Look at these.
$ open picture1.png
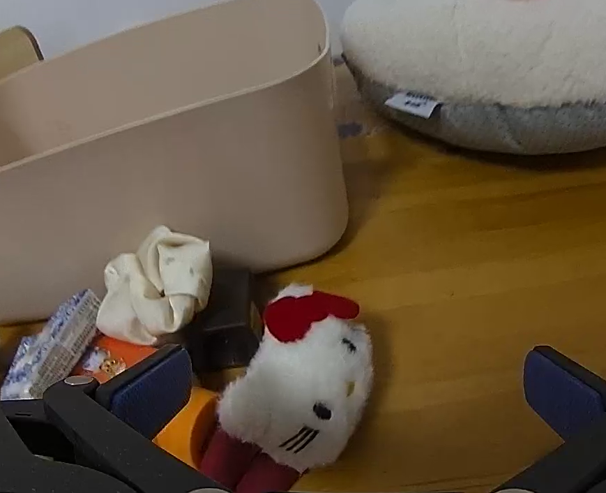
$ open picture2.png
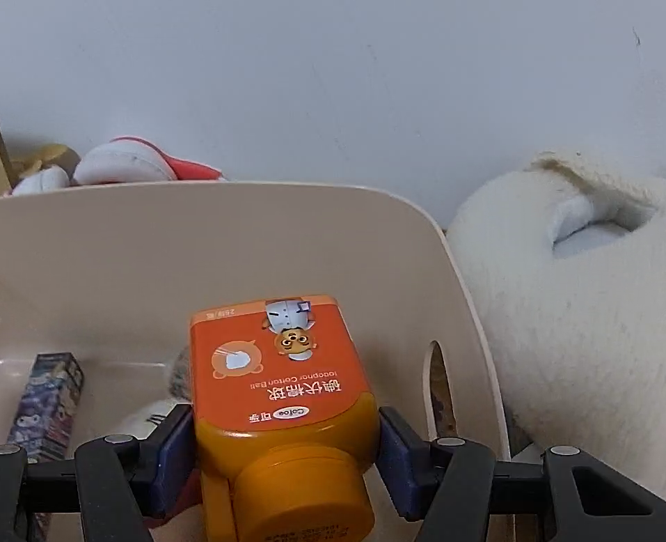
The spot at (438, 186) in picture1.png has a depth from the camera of 335 millimeters.
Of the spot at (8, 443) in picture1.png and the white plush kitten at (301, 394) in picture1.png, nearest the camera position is the spot at (8, 443) in picture1.png.
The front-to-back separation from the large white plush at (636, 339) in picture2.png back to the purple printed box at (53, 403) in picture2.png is 64 millimeters.
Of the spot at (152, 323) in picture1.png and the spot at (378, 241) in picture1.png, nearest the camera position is the spot at (152, 323) in picture1.png.
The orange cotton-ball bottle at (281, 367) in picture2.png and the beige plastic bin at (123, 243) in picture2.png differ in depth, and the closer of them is the orange cotton-ball bottle.
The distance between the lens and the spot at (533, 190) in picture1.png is 312 millimeters.
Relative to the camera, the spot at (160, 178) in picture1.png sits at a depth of 242 millimeters.
